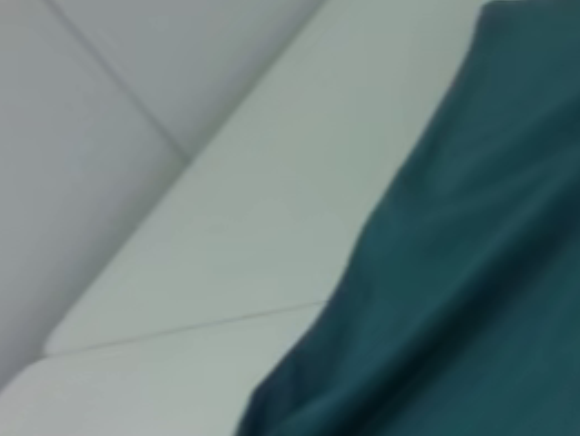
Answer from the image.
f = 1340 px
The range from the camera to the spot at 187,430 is 660 mm.
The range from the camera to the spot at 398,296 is 602 mm.
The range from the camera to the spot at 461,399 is 505 mm.
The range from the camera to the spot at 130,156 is 1037 mm.
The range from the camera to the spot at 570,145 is 602 mm.
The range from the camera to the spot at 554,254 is 540 mm.
